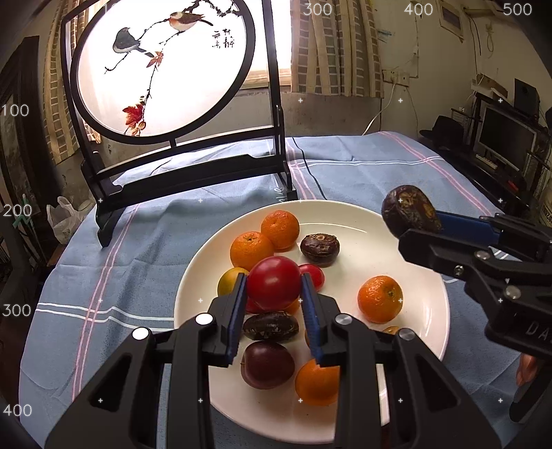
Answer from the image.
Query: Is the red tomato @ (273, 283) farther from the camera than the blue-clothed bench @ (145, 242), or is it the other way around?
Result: the blue-clothed bench
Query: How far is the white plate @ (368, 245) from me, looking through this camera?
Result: 23.2 cm
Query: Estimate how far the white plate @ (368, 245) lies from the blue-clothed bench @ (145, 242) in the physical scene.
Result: 30.5 cm
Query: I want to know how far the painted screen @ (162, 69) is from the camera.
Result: 21.2 cm
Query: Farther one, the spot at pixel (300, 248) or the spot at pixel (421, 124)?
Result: the spot at pixel (421, 124)
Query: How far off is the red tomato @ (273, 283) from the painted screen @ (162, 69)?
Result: 32.1 cm
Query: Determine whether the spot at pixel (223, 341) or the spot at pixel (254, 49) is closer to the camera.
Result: the spot at pixel (223, 341)
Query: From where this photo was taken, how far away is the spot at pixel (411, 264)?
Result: 19.2 cm
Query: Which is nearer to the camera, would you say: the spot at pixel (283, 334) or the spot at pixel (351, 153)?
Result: the spot at pixel (283, 334)
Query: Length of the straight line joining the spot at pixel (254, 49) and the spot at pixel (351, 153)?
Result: 32.9 cm
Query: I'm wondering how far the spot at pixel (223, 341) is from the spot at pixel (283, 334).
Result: 7.6 cm
